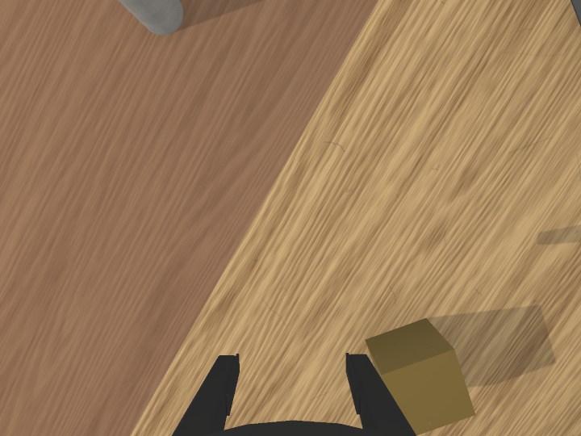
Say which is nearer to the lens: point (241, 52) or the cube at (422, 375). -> The cube at (422, 375)
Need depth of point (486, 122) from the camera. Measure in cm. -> 21.7 cm
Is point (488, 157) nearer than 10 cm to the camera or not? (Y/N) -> N
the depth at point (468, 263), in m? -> 0.229 m
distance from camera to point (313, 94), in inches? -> 33.9 in
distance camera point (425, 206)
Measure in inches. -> 8.8 in
